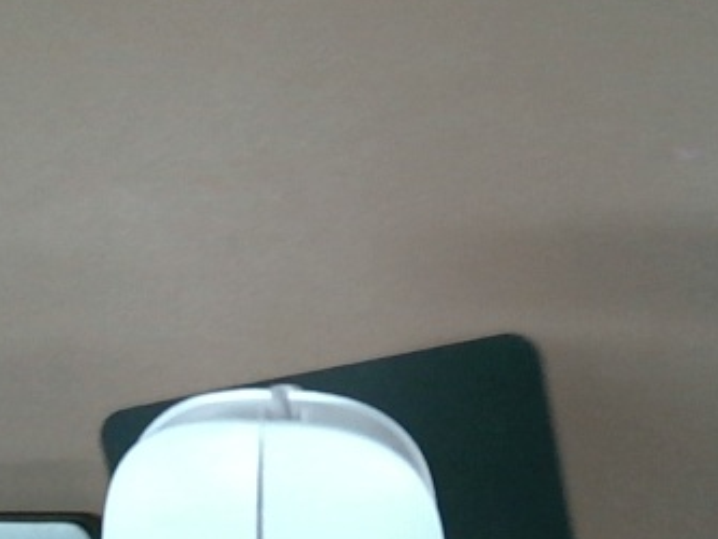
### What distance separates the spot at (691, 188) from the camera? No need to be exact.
285 mm

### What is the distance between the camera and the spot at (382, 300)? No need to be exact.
294 mm

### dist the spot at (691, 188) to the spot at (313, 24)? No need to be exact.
138 mm

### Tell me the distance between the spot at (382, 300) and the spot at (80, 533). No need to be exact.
139 mm

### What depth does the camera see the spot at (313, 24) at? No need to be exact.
294 mm

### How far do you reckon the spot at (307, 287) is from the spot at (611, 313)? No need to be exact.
105 mm

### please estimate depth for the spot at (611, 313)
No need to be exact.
288 mm

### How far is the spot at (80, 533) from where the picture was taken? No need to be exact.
294 mm

